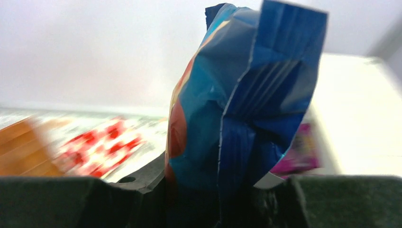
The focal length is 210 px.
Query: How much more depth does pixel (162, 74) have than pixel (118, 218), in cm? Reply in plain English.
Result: I'd say 55.7 centimetres.
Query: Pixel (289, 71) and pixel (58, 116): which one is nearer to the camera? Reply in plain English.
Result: The closer one is pixel (289, 71).
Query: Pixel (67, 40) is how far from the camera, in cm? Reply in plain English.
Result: The camera is 49.7 centimetres from pixel (67, 40).
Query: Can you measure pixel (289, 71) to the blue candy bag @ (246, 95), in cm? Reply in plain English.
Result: 1.5 centimetres or so.
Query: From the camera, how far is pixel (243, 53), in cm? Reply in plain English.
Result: Depth: 6.7 centimetres.
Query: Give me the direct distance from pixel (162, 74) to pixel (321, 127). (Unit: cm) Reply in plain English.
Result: 43.3 centimetres or so.
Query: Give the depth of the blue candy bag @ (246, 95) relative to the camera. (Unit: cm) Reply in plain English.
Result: I'd estimate 6.4 centimetres.
